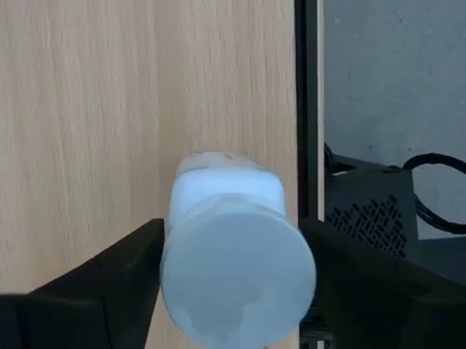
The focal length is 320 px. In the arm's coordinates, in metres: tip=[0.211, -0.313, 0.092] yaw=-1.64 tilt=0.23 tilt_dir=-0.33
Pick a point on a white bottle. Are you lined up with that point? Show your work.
White bottle: pixel (240, 271)
Spot straight below the gripper: (231, 229)
Error right in the picture ≈ -0.003 m
Error up in the picture ≈ 0.000 m
Picture right, in the arm's axes = (cos(yaw), sin(yaw)) = (cos(-1.64), sin(-1.64)) = (-0.069, -0.998)
Picture up, in the arm's axes = (-sin(yaw), cos(yaw)) = (0.998, -0.069)
Move = error right × picture right + error up × picture up = -0.003 × (-0.069, -0.998) + 0.000 × (0.998, -0.069) = (0.000, 0.003) m
Target = tip + move = (0.211, -0.313) + (0.000, 0.003) = (0.211, -0.310) m
Length of the move = √(0.000² + 0.003²) = 0.003 m
Lined up (within 0.02 m)? 0.003 < 0.02, so yes
